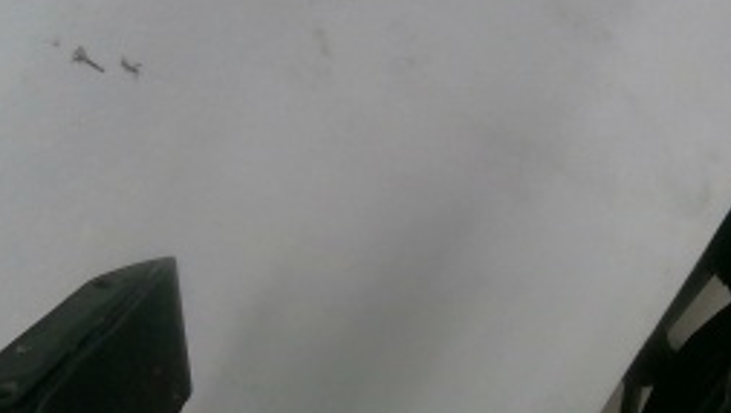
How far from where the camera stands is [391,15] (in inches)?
6.91

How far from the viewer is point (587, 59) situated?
0.183 m

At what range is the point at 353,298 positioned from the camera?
0.591ft

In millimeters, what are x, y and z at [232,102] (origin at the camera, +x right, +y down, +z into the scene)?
(-36, -28, 172)

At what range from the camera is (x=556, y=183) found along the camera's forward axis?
0.608 ft

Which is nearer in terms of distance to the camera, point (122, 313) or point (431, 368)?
point (122, 313)

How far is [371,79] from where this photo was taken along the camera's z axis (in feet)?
0.578

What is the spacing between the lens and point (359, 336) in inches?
7.14

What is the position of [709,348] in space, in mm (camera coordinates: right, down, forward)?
(261, 107, 456)

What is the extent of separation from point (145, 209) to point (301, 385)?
66mm

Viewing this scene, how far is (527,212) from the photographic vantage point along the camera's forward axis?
185 mm

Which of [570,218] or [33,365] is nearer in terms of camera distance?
[33,365]

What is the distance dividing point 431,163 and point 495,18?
0.044 metres

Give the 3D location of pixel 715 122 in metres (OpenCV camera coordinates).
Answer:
(0.107, -0.026, 0.189)

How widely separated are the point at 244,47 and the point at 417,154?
0.055 metres

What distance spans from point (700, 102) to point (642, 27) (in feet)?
0.097

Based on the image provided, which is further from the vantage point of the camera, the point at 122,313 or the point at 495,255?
the point at 495,255

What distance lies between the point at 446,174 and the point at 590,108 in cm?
4.8

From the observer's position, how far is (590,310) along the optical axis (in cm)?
19.0

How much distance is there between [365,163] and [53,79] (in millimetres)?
84

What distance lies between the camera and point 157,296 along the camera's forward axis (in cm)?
8.5
